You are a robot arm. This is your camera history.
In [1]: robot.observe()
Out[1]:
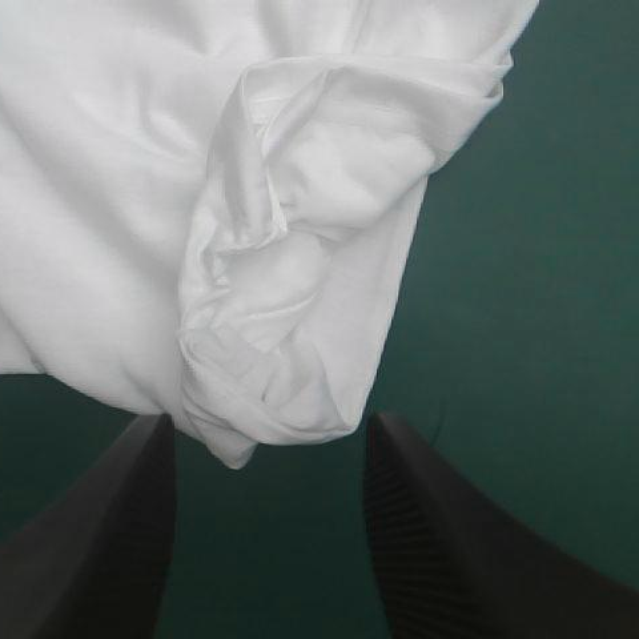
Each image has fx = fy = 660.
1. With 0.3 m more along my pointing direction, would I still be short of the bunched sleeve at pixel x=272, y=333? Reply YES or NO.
NO.
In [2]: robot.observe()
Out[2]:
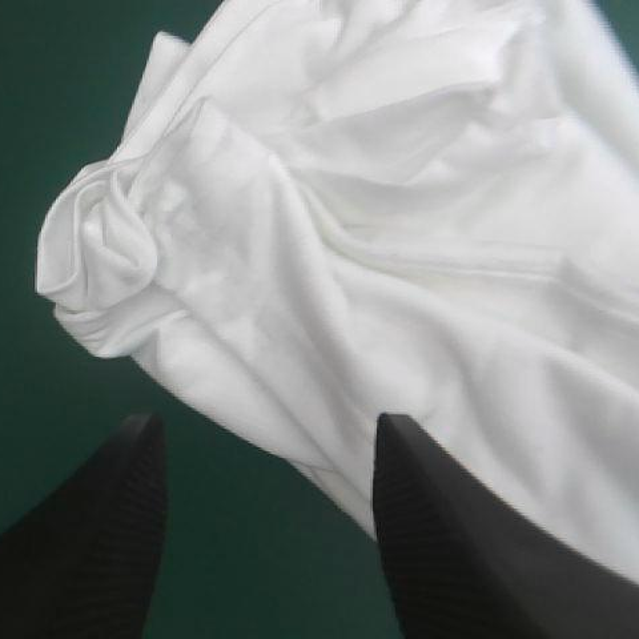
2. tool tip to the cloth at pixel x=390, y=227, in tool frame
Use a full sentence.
Seen from the gripper's frame, the fingertips reach the cloth at pixel x=390, y=227 by moving 0.041 m right, 0.017 m up and 0.102 m forward.
